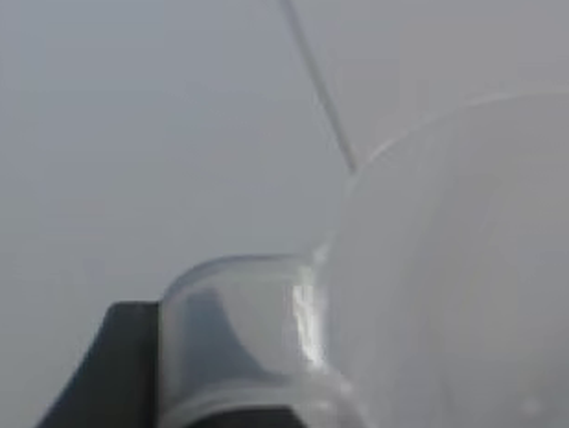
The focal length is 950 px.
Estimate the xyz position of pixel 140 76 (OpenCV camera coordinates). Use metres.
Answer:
(-0.071, -0.068, 0.465)

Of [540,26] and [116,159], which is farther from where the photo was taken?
[540,26]

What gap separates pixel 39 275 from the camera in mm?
439

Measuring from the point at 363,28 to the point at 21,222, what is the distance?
0.221 m

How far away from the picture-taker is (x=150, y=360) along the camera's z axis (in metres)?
0.103

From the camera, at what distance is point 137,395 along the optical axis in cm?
9.5

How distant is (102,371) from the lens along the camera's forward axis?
99mm

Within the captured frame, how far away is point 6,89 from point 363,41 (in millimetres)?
205

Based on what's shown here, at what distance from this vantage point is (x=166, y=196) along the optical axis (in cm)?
47.0

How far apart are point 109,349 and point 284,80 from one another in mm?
406

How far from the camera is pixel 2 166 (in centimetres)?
43.3

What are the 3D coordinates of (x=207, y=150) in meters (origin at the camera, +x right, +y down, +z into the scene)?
(-0.039, -0.032, 0.480)

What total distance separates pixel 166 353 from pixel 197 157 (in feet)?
1.234

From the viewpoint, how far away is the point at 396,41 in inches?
21.35

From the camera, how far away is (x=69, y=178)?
448 mm
